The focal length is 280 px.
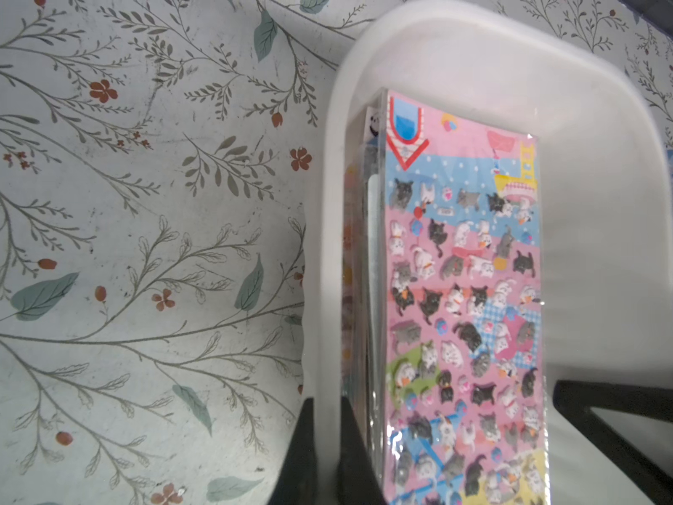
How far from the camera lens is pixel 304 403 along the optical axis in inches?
3.56

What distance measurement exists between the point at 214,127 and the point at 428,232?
155 mm

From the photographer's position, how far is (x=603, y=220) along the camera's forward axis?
14.1cm

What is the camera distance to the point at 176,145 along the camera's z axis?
0.585 ft

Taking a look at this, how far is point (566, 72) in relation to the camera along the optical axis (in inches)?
4.62

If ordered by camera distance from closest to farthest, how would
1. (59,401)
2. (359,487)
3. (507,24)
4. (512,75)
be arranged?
1. (359,487)
2. (507,24)
3. (512,75)
4. (59,401)

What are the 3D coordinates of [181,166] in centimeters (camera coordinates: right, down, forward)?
(-10.0, -5.2, 17.8)

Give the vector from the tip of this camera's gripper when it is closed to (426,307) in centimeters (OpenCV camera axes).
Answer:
(4.1, -2.9, 2.2)

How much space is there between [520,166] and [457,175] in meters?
0.04

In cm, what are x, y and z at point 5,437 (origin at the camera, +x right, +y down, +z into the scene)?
(-16.9, 8.8, 13.6)

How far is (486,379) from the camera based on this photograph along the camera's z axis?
124 millimetres

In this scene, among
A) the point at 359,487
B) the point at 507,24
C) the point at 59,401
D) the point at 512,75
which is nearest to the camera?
the point at 359,487

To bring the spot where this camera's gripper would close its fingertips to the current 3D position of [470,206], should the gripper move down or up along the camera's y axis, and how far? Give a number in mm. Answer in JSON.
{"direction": "up", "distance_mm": 69}

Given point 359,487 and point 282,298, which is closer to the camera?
point 359,487

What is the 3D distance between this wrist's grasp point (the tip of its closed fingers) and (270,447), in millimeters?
105

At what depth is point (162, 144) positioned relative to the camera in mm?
176

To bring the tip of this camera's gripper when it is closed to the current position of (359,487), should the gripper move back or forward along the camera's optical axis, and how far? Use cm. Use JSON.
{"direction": "back", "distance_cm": 3.4}

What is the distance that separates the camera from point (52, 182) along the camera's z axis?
0.16 m

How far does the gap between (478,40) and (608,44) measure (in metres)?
0.37

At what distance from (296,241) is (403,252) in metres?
0.10

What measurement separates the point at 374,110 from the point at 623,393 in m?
0.15

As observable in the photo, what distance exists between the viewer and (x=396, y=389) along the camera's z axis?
10.9cm

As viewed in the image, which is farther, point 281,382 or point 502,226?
point 281,382

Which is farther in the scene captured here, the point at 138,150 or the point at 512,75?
the point at 138,150

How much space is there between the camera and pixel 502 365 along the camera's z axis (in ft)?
0.42

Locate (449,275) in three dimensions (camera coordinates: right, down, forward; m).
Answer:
(0.047, 0.009, 0.122)

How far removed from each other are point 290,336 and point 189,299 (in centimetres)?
6.6
